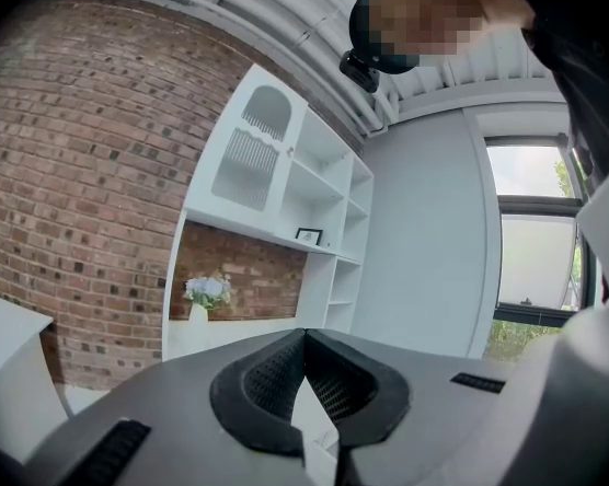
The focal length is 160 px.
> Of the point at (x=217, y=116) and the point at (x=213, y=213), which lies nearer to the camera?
the point at (x=213, y=213)
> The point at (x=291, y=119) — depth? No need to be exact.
around 0.58 metres
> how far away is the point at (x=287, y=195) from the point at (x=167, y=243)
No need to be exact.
around 0.63 metres
